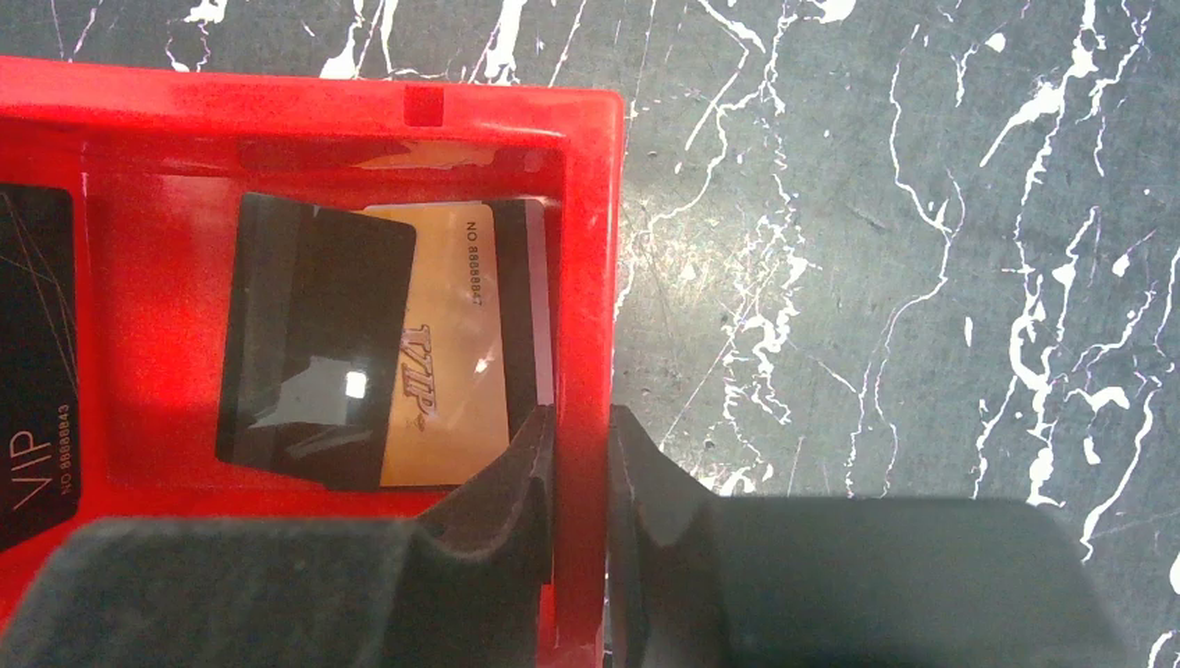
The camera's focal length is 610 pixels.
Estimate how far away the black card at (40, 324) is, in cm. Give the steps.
Real size ~ 8.8 cm
Edges: (40, 188), (40, 532)
Size in pixels = 532 - 188 = 344 px
Depth = focal length * real size / size in pixels = 610 * 8.8 / 344 = 15.6 cm
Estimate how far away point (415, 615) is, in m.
0.04
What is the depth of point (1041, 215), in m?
0.21
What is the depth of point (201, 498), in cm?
18.7
